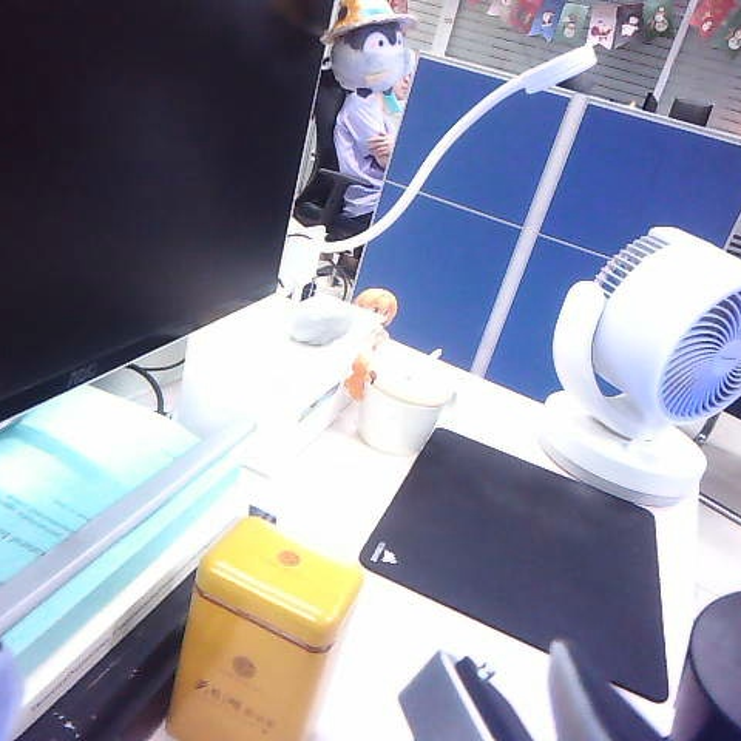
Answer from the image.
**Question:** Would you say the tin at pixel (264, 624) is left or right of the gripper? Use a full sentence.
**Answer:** In this image, the tin sits on the gripper's left.

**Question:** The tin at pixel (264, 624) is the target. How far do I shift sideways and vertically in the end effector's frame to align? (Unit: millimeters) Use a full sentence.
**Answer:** The sideways and vertical offset from the gripper's axis to the tin at pixel (264, 624) is 36 millimeters left and 219 millimeters down.

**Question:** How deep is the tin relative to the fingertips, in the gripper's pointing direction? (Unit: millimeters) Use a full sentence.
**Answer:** Counting only the direction the gripper points, the tin is ahead of the jaw tips by 197 millimeters.

